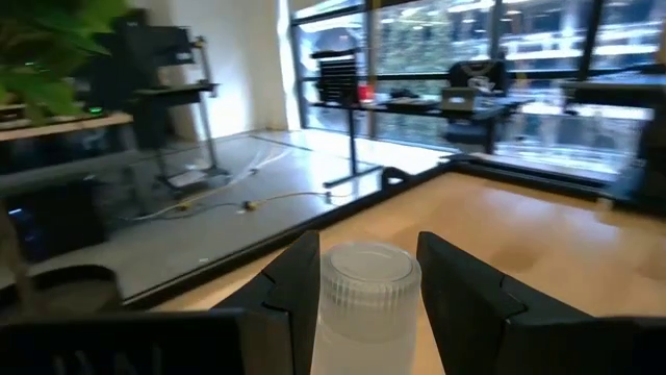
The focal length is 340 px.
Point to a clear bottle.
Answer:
(366,297)

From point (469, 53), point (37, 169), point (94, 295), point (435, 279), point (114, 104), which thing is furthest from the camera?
point (469, 53)

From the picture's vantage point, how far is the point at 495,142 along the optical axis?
7.829 ft

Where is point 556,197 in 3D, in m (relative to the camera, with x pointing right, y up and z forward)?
(0.418, -0.012, 0.635)

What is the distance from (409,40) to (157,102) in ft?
8.628

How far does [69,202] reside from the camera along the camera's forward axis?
235.0 centimetres

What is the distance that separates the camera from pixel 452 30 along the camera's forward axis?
3.359 meters

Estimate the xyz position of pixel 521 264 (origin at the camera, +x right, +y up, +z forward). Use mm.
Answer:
(250, -98, 450)

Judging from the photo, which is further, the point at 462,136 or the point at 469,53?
the point at 469,53

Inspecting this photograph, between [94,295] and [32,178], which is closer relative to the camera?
[94,295]

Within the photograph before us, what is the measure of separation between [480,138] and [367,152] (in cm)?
135.0

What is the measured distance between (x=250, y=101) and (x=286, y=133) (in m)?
0.699

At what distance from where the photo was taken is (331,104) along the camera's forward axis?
271.8cm

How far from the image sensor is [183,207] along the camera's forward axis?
2.956 meters

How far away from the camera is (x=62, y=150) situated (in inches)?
99.40

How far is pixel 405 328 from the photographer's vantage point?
0.335ft

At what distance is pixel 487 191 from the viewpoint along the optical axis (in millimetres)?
688

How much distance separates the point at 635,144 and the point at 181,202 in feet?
10.289
